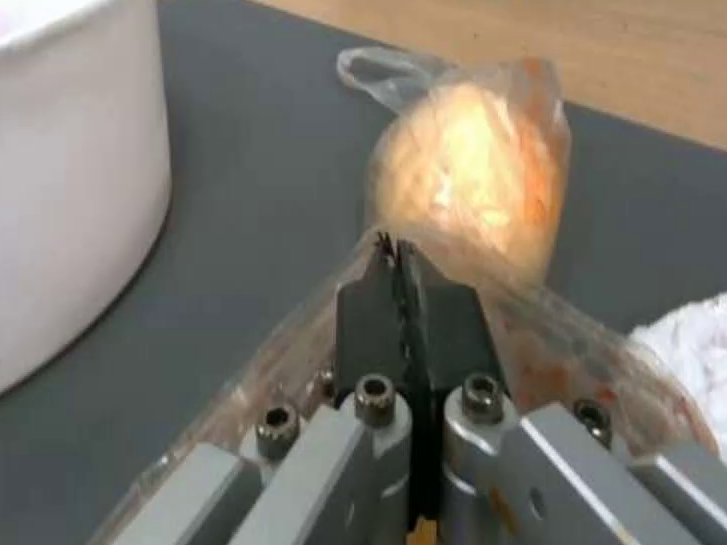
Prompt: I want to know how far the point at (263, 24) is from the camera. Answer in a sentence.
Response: The range from the camera to the point at (263, 24) is 385 mm.

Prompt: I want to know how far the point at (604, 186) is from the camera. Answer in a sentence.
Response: The range from the camera to the point at (604, 186) is 242 mm.

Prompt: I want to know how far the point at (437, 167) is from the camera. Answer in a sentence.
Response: The range from the camera to the point at (437, 167) is 179 mm.

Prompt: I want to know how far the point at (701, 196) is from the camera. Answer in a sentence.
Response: The range from the camera to the point at (701, 196) is 235 mm.

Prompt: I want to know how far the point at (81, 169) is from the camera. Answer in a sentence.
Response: The range from the camera to the point at (81, 169) is 163 mm.

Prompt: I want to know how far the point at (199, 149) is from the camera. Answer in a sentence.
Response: The range from the camera to the point at (199, 149) is 274 mm.

